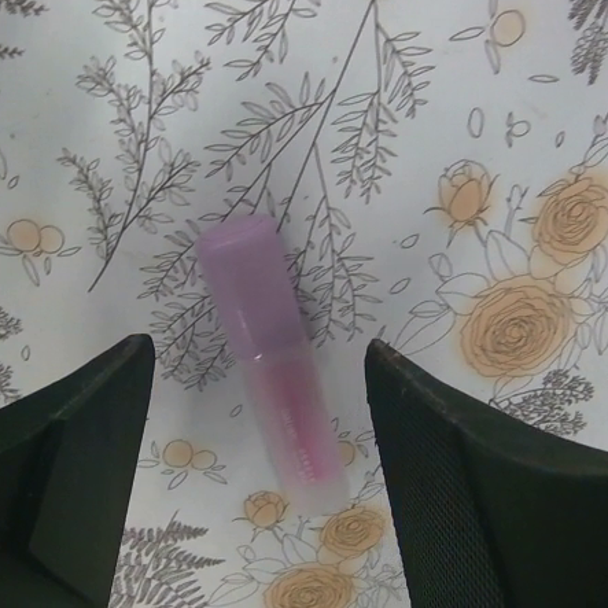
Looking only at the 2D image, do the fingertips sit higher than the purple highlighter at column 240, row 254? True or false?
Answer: False.
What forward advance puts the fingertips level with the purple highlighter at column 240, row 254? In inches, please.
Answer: 0.8 inches.
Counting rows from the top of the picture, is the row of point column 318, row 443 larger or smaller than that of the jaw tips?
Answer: Larger.
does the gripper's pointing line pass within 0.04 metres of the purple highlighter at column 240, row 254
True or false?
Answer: True.
